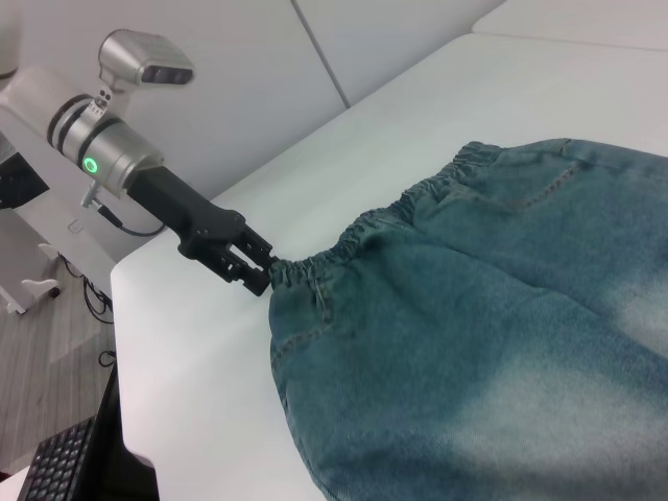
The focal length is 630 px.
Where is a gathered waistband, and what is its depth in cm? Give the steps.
Pixel: (476, 156)
Opposite edges: (274, 286), (498, 147)
Apparent size = √((498 − 274)² + (286 − 147)²) = 264 px
Actual size ≈ 24.1 cm
Depth = focal length × actual size ÷ apparent size = 630 × 24.1 ÷ 264 = 57.5 cm
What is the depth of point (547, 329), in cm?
38.5
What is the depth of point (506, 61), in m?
0.763
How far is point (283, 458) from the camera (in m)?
0.424
